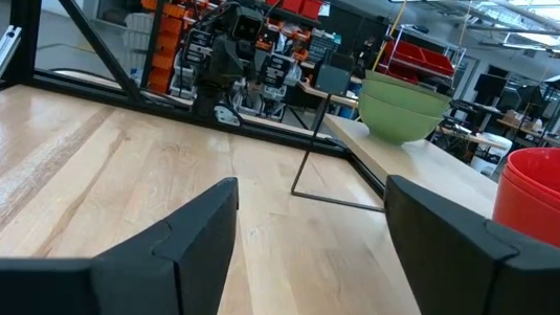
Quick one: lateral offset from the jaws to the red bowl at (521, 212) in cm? Right by 16.0 cm.
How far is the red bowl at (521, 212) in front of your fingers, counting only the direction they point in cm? Around 10.1 cm.
